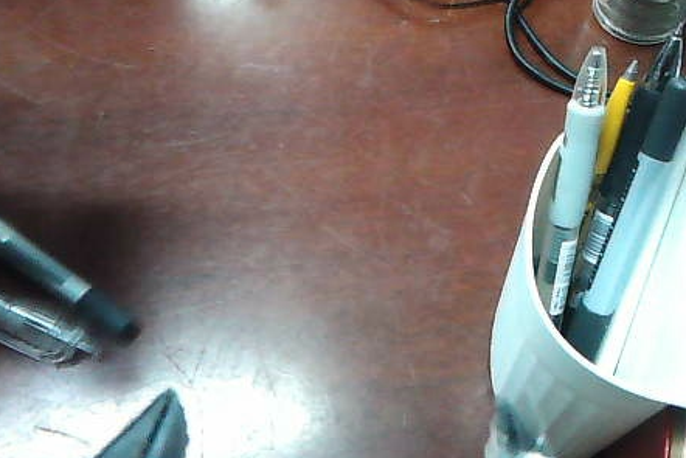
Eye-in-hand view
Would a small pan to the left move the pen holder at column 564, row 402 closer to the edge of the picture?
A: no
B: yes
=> B
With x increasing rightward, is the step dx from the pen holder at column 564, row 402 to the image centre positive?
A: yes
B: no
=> B
